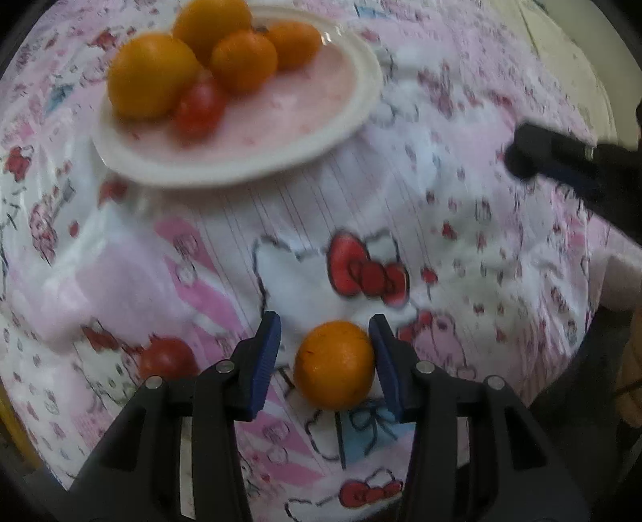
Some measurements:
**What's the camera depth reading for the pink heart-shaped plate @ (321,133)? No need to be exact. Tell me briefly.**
The distance between the lens and the pink heart-shaped plate @ (321,133) is 0.12 meters.

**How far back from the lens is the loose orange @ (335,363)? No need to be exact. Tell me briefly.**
Measured from the camera, the loose orange @ (335,363) is 0.09 meters away.

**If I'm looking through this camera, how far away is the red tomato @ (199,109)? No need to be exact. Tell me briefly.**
In camera coordinates, the red tomato @ (199,109) has a depth of 0.11 meters.

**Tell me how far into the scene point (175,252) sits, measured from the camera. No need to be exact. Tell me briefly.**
From the viewpoint of this photo, point (175,252) is 0.11 meters away.

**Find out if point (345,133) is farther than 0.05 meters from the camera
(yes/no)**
Yes

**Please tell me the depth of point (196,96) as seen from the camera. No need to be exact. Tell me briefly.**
In camera coordinates, point (196,96) has a depth of 0.10 meters.

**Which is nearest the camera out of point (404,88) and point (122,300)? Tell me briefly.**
Comparing point (404,88) and point (122,300), the smaller distance from the camera belongs to point (122,300).

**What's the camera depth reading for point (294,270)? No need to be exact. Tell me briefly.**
Point (294,270) sits 0.13 meters from the camera.

